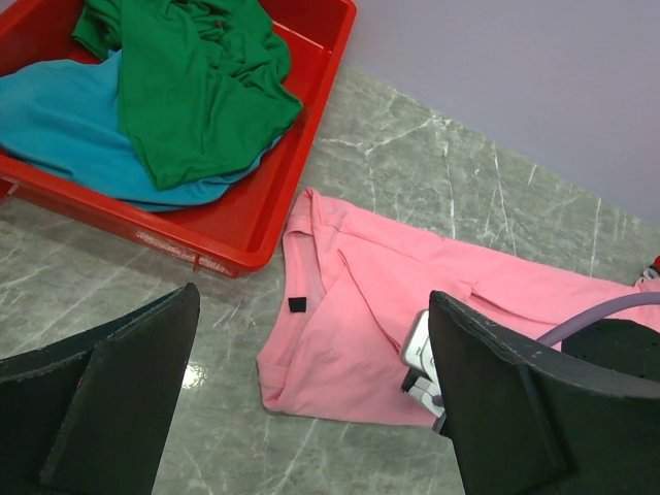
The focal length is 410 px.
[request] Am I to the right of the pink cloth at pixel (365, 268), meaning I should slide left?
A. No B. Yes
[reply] A. No
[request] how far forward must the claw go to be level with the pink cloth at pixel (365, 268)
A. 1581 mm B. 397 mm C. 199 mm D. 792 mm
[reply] C. 199 mm
